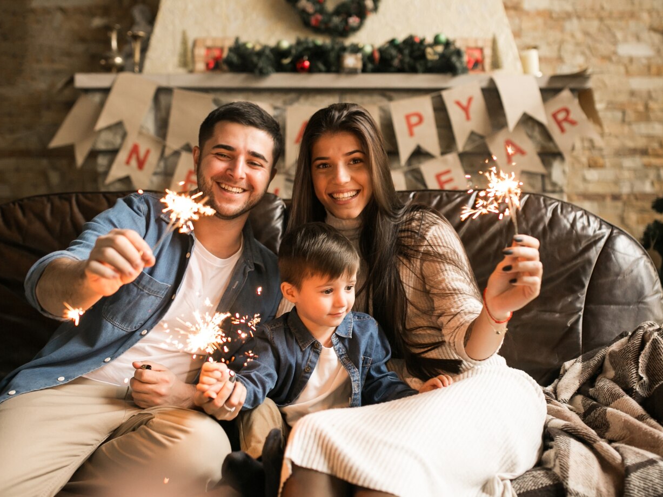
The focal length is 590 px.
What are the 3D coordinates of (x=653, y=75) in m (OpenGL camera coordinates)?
(2.07, 1.11, -3.77)

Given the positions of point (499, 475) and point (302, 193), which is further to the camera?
point (302, 193)

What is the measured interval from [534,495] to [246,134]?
1192 mm

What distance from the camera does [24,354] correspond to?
1914 mm

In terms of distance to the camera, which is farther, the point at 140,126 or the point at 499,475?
the point at 140,126

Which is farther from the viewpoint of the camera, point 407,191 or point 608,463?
point 407,191

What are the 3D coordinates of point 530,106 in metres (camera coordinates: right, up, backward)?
(1.10, 0.79, -3.26)

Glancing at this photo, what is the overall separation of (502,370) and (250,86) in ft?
7.81

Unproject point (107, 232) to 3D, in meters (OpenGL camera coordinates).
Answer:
(-0.60, 0.04, -1.59)

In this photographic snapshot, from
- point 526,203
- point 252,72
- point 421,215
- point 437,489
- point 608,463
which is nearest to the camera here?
point 437,489

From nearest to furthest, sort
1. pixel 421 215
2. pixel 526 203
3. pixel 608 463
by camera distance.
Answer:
pixel 608 463
pixel 421 215
pixel 526 203

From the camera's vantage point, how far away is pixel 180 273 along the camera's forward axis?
1.69 meters

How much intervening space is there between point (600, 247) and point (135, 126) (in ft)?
8.14

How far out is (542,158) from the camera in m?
3.44

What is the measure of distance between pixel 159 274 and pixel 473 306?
86 centimetres

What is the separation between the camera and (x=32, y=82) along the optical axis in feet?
12.5

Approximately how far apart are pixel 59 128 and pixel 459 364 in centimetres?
316

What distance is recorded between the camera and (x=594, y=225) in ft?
6.85

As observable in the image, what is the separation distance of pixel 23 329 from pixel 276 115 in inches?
74.9

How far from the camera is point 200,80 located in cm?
332

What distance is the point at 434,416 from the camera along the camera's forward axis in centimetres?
122

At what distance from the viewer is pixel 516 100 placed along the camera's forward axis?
3238 millimetres

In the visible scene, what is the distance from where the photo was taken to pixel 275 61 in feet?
11.0
